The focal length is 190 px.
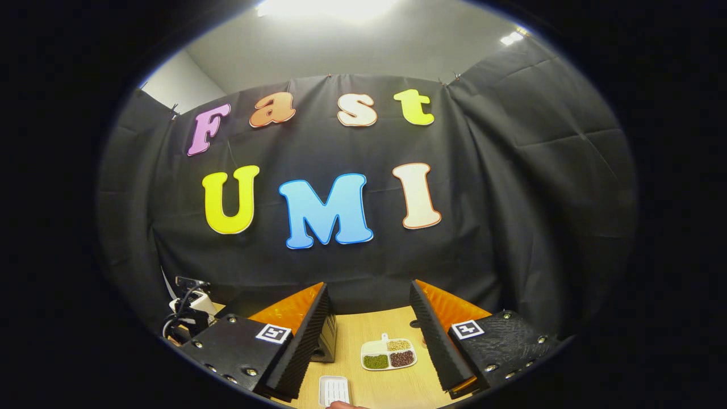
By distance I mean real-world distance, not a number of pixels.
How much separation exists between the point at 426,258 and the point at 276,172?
72.5cm

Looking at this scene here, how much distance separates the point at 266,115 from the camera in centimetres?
64.7

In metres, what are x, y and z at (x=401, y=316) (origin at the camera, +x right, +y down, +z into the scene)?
(0.137, 0.459, 0.560)

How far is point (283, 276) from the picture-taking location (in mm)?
631

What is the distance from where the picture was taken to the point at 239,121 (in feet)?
2.03

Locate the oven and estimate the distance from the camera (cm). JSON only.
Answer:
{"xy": [326, 341], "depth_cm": 33.9}

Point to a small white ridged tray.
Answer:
(334, 389)

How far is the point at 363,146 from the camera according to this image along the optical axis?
0.71 meters

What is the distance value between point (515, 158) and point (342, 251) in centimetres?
85.1

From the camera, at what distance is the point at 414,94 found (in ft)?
2.53

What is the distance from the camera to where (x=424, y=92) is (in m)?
0.78

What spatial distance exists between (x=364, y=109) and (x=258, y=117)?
50.3 cm

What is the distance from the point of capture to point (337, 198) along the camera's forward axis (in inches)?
26.88

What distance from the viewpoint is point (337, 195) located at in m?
0.68

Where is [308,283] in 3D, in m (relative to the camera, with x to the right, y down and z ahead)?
(-0.223, 0.337, 0.640)

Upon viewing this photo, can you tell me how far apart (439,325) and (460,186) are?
2.675ft

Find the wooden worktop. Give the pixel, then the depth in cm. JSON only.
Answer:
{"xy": [363, 324], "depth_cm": 54.0}
